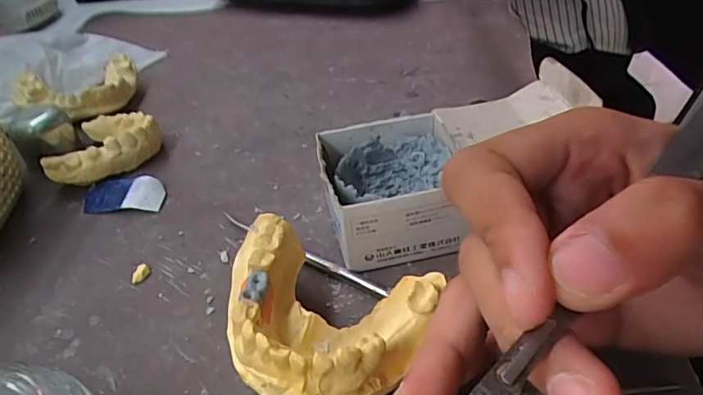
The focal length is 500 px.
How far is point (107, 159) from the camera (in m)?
0.27
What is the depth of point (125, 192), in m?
0.24
